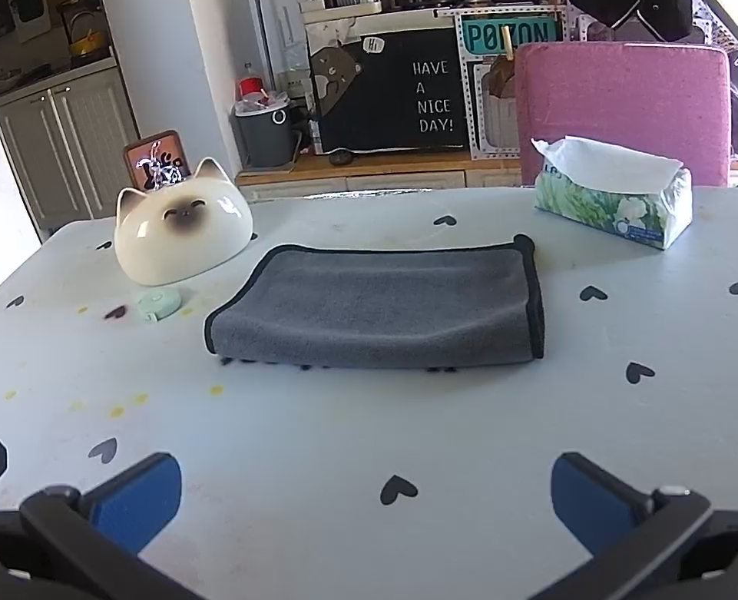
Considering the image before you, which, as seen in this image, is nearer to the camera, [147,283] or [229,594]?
[229,594]

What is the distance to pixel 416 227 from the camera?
664 millimetres

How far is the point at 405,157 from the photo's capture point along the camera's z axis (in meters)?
2.21

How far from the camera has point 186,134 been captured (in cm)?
227.9

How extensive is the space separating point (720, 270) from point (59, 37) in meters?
3.13

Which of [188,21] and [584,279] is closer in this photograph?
[584,279]

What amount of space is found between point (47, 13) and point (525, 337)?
321.8 cm

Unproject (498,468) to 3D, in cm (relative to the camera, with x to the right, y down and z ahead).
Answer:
(8.6, 11.1, 36.2)

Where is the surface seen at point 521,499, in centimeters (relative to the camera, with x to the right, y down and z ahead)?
(9.7, 12.6, 33.7)

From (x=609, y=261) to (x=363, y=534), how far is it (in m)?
0.37

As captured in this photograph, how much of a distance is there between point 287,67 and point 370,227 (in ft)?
6.77

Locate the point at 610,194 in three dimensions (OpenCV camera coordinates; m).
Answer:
(0.252, -0.111, 0.554)

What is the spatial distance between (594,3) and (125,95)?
1922 mm

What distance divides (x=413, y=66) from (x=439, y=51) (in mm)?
118

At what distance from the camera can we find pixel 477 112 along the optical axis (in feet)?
6.53

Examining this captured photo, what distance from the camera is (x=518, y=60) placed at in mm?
1678

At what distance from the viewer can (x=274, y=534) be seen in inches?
13.55

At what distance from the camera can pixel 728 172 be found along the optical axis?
167.3 centimetres

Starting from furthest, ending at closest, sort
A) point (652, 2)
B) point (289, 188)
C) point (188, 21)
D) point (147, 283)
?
point (289, 188) > point (188, 21) > point (652, 2) > point (147, 283)

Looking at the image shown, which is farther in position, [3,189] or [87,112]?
[87,112]

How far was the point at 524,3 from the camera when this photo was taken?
1784 millimetres

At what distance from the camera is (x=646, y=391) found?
391mm

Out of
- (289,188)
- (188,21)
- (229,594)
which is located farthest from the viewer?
(289,188)
